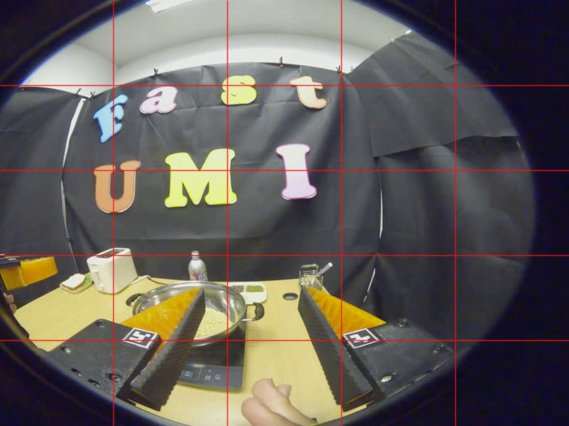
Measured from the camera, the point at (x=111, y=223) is 689 mm away.
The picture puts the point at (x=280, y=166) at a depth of 891 mm.
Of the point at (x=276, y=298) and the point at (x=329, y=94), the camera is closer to the point at (x=276, y=298).
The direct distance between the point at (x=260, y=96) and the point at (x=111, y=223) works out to 1149 mm.
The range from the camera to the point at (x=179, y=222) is 820 mm.
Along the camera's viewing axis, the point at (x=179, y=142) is 816 mm out.
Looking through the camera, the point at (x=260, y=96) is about 878 mm away.
